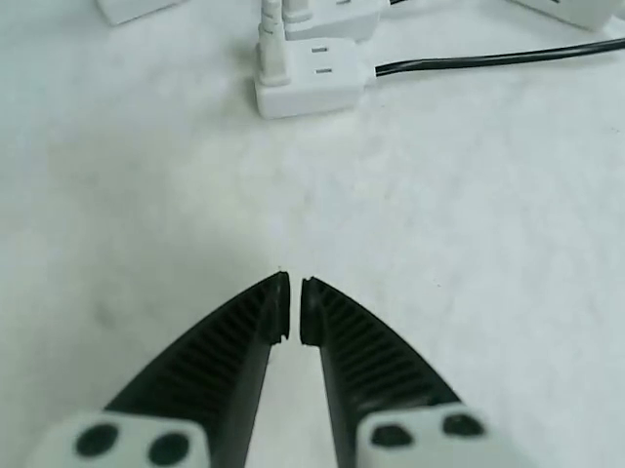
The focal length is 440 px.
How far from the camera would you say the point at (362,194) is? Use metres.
0.20 metres
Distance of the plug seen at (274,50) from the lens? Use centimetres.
19 centimetres
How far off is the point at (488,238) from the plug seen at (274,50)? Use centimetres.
12 centimetres
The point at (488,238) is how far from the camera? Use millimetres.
192 millimetres
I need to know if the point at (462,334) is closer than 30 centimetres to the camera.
Yes
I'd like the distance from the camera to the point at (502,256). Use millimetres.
189 millimetres
